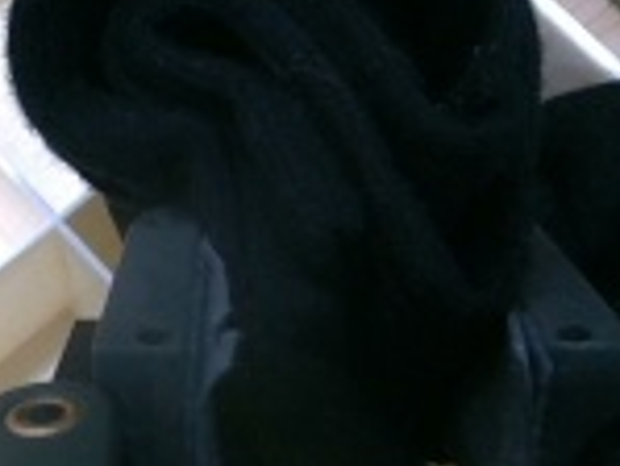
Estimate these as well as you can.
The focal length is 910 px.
What's the depth of the spot at pixel (139,22) in this frame?
Options: 3.2 cm | 5.1 cm | 13.1 cm | 8.2 cm
8.2 cm

What's the depth of the spot at pixel (567,409) in this frame?
Options: 13.0 cm | 7.5 cm
7.5 cm

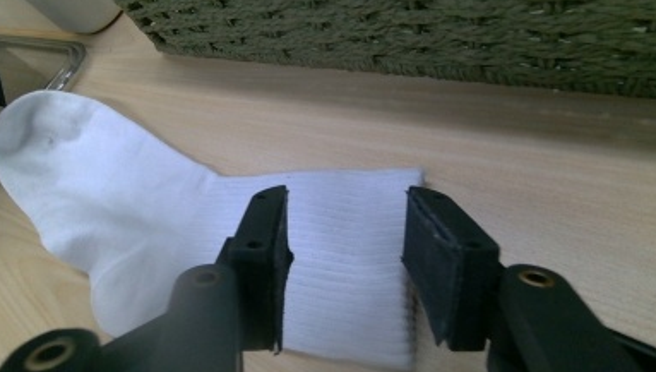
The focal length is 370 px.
What's the depth of the spot at pixel (158,182) in this frame?
Options: 19.5 cm | 30.7 cm
19.5 cm

What's the depth of the spot at pixel (357,275) in this frame?
Options: 13.1 cm | 26.1 cm | 18.5 cm
13.1 cm

